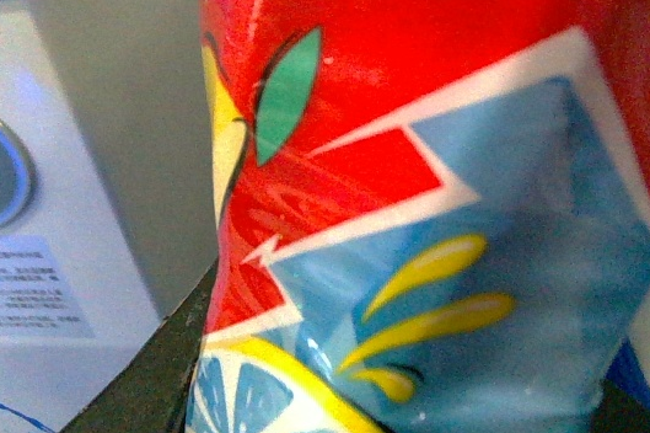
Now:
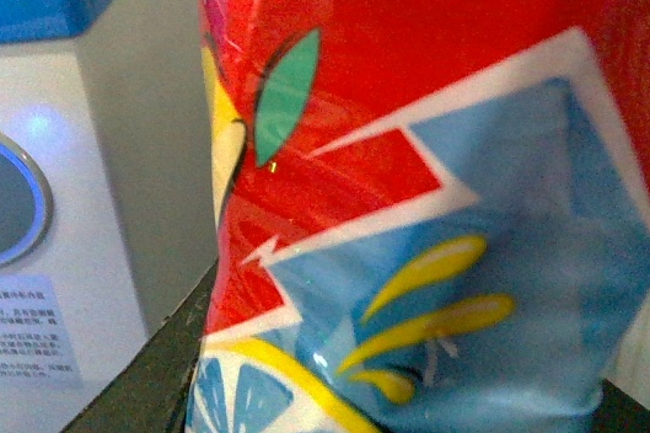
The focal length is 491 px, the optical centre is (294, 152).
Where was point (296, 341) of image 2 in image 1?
moved
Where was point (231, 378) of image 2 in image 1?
moved
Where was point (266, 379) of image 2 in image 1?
moved
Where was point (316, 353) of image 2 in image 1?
moved
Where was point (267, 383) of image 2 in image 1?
moved
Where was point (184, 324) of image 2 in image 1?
on the gripper
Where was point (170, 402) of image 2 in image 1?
on the gripper
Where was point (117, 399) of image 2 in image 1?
on the gripper
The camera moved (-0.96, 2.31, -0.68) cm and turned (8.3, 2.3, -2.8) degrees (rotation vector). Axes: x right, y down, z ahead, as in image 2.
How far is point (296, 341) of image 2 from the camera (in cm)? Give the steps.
Match in image 1: it moved, so can't triangulate
Estimated depth: about 6.0 cm
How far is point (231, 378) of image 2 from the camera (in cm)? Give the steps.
Match in image 1: it moved, so can't triangulate
Estimated depth: about 6.3 cm
